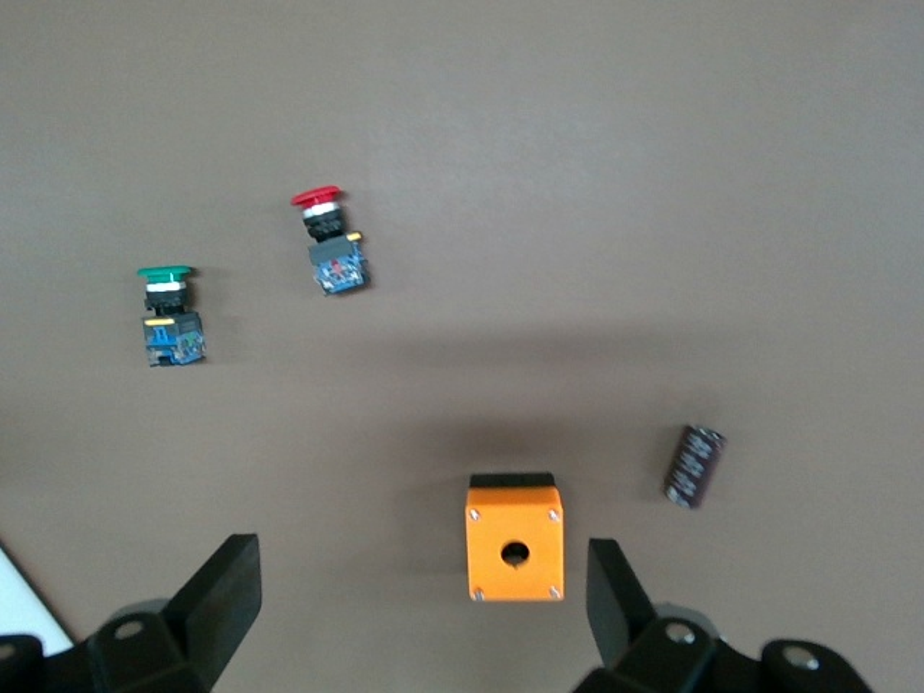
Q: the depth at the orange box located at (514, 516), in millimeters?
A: The orange box located at (514, 516) has a depth from the camera of 419 mm.
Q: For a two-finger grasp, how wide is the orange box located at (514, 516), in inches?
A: A grasp on the orange box located at (514, 516) requires a jaw opening of about 2.8 in.
